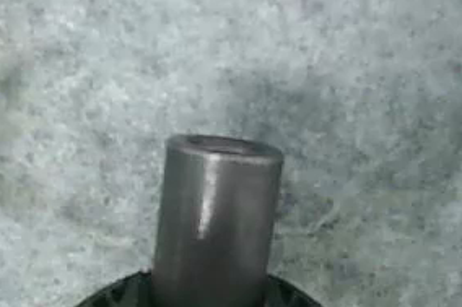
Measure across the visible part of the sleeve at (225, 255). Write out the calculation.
Real span ~ 1.8 cm
Edge pixels: (155, 247), (267, 260)
Span in the image = sqrt((267 - 155)**2 + (260 - 247)**2) = 113 px
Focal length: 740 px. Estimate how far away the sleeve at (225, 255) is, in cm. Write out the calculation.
Distance = focal length * real span / span in the image = 740 * 1.8 / 113 = 11.8 cm
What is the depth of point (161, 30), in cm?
12.5
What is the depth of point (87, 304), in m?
0.12
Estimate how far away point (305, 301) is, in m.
0.12
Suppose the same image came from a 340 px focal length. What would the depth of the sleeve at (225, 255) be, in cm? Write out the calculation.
Distance = focal length * real span / span in the image = 340 * 1.8 / 113 = 5.4 cm
